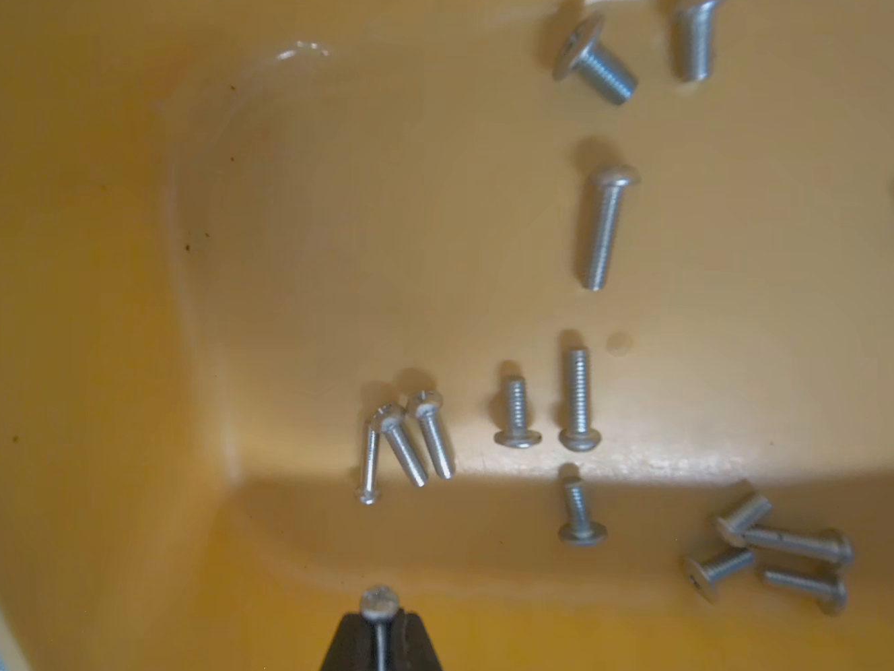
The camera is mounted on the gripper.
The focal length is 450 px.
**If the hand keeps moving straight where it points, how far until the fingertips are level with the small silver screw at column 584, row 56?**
Looks like 40 mm.

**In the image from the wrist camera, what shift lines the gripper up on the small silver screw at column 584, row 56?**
Shift it 38 mm to the right and 99 mm up.

